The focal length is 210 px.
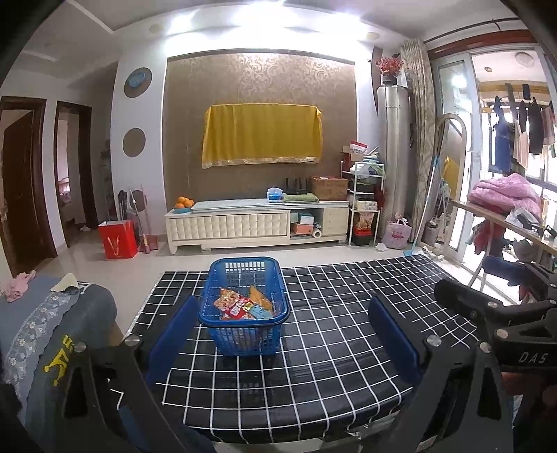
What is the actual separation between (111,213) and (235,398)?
11.422ft

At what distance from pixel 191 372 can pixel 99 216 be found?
3.56 metres

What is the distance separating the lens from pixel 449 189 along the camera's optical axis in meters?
2.19

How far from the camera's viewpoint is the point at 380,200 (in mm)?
1883

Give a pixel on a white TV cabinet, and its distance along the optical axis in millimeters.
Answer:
(258, 223), 1863 millimeters

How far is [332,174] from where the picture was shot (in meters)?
2.15

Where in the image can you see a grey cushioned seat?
[52,314]

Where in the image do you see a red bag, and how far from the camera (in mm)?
[118,239], 1587 mm

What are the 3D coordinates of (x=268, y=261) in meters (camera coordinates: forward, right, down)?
(0.578, -0.034, 0.076)

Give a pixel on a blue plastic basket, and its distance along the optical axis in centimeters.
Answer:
(244, 268), 58.6 centimeters

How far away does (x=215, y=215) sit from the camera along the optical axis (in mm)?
1770

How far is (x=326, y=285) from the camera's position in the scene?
2.228ft

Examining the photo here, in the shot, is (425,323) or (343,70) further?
(343,70)

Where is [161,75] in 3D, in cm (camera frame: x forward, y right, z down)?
(148.8, -123.9, -162.1)

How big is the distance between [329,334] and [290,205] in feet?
4.81

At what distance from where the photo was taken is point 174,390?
0.964 feet

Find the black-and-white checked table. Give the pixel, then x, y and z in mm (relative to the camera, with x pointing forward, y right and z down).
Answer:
(331, 331), at (480, 123, 243)

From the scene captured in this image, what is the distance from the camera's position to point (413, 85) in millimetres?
1546

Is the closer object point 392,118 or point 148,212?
point 392,118

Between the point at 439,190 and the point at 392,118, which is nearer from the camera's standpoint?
the point at 392,118

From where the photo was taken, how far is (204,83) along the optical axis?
1.64 m

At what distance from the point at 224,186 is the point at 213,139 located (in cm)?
48.4
